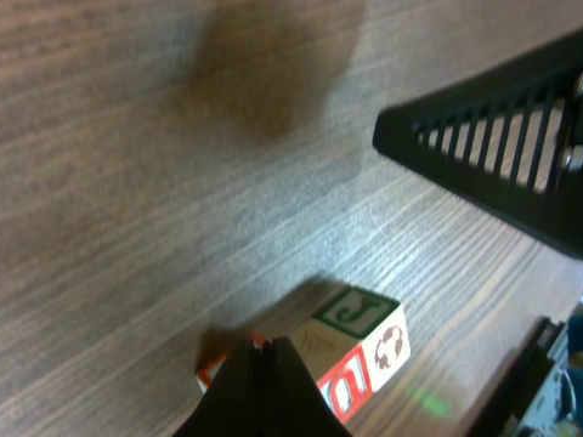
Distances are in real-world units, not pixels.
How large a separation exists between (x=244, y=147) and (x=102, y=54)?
5.6 cm

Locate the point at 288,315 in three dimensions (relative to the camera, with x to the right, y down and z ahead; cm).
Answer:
(-0.2, 4.3, 17.4)

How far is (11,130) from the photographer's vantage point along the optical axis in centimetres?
9.8

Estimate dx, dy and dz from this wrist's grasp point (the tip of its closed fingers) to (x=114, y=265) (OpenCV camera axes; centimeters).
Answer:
(-4.9, -1.9, 2.7)

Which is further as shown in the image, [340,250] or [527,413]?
[527,413]

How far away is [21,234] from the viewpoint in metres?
0.10

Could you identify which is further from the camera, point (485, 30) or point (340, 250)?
point (485, 30)

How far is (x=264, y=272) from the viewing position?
16.2 centimetres

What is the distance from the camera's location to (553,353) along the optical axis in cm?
38.5

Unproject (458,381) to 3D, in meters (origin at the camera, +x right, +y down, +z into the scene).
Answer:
(0.125, 0.123, 0.302)

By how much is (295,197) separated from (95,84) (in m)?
0.09

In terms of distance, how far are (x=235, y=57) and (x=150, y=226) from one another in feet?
0.22

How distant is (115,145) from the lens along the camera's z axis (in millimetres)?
116

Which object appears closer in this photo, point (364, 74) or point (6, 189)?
point (6, 189)

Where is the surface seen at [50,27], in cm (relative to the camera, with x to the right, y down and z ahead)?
(-6.5, -5.1, 10.1)

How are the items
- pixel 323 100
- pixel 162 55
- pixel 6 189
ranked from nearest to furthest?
pixel 6 189 → pixel 162 55 → pixel 323 100

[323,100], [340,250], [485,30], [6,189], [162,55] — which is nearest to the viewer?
[6,189]

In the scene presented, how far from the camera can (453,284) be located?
0.888 ft

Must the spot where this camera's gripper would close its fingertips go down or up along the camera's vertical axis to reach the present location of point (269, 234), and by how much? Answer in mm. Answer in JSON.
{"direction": "up", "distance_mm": 27}

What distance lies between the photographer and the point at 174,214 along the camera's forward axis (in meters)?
0.13

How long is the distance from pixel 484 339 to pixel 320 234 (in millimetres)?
215

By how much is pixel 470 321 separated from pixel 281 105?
0.760 ft

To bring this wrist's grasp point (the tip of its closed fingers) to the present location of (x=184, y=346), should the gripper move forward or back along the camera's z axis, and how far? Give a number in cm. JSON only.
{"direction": "forward", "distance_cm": 4.8}

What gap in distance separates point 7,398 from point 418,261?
0.20 metres

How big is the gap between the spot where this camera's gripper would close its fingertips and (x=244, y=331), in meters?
0.07

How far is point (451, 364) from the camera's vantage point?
28.9 centimetres

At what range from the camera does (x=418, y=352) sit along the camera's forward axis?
0.836 ft
